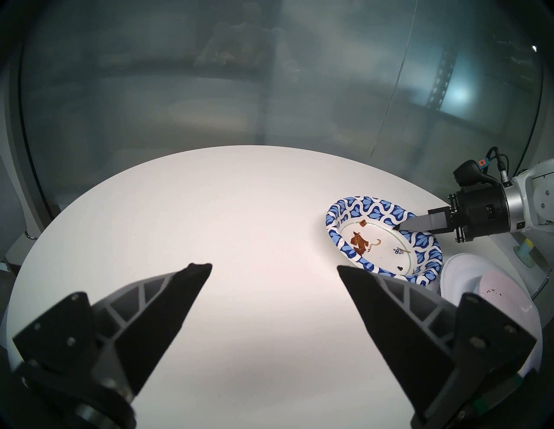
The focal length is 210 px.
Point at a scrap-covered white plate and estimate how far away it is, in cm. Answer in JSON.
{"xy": [360, 222], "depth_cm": 38.3}
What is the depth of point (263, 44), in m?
0.562
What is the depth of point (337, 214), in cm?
34.6
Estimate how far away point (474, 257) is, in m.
0.287
